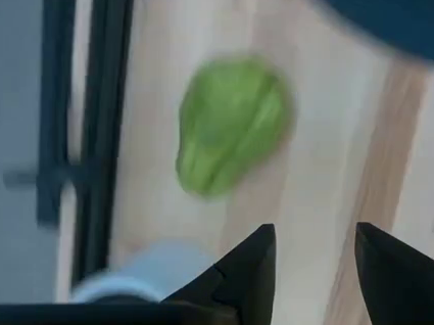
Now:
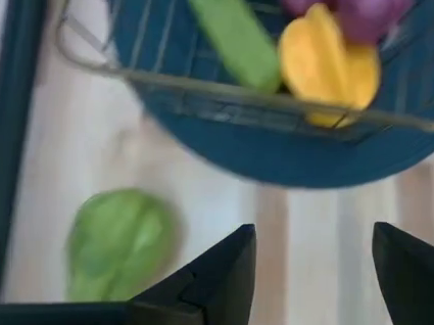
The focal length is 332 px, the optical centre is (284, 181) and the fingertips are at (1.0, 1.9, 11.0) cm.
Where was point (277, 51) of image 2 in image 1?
out of view
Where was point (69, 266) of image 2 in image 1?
[181, 129]
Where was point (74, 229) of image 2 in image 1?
[189, 93]
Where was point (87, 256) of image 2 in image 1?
[203, 122]
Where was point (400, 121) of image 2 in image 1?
out of view
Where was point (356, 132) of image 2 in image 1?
out of view
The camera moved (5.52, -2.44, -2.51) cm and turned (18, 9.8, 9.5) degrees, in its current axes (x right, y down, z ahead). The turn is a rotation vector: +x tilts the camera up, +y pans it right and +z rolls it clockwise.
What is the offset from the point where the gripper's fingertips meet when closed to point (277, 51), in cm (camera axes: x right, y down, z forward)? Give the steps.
Same point in image 1: out of view, so can't triangulate
Depth ≈ 25.9 cm
Right of the camera = (x − centre x) × depth ÷ focal length = (277 − 284) × 25.9 ÷ 332 = -0.5 cm
Down from the camera = (y − centre y) × depth ÷ focal length = (51 − 181) × 25.9 ÷ 332 = -10.1 cm
Offset = (right, down, depth) − fingertips = (-0.5, -10.1, 25.9) − (1.0, 1.9, 11.0) = (-1.5, -12.0, 14.9) cm
If I closed now, would that point be between the fingertips? no
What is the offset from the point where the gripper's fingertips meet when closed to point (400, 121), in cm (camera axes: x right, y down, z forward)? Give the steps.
Same point in image 1: out of view, so can't triangulate
Depth ≈ 17.2 cm
Right of the camera = (x − centre x) × depth ÷ focal length = (400 − 284) × 17.2 ÷ 332 = 6.0 cm
Down from the camera = (y − centre y) × depth ÷ focal length = (121 − 181) × 17.2 ÷ 332 = -3.1 cm
Offset = (right, down, depth) − fingertips = (6.0, -3.1, 17.2) − (1.0, 1.9, 11.0) = (5.0, -5.0, 6.2) cm
If I closed now, would that point be between the fingertips? no
